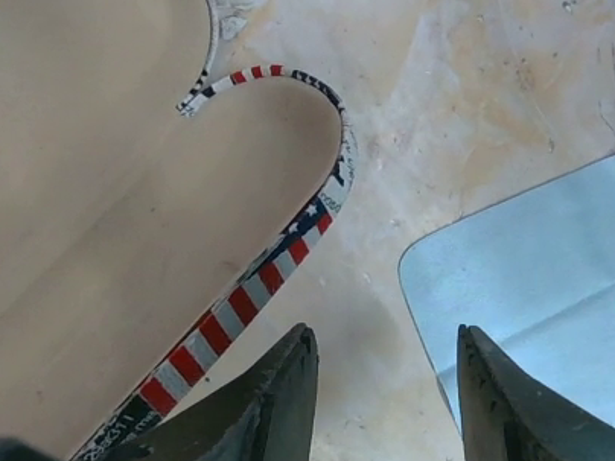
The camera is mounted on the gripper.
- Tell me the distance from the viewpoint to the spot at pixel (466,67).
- 175 mm
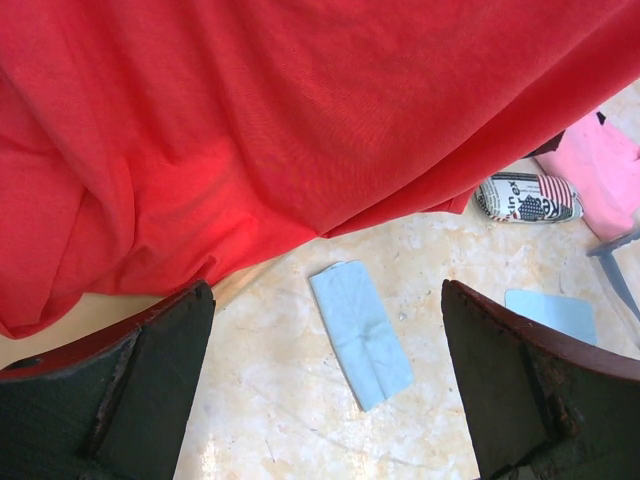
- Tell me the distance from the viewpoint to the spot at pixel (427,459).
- 373 mm
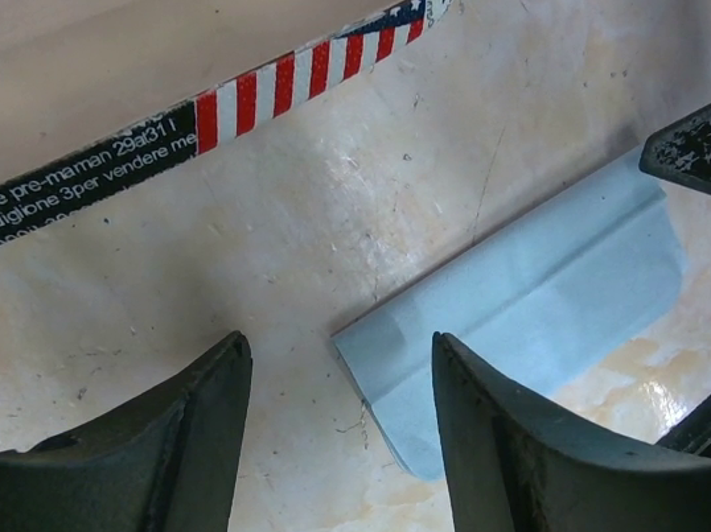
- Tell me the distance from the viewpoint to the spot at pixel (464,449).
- 110 mm
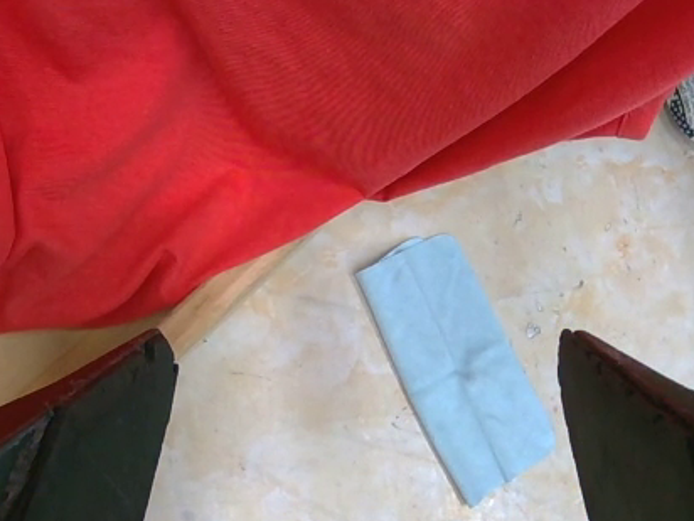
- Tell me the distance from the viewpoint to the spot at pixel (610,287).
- 389 mm
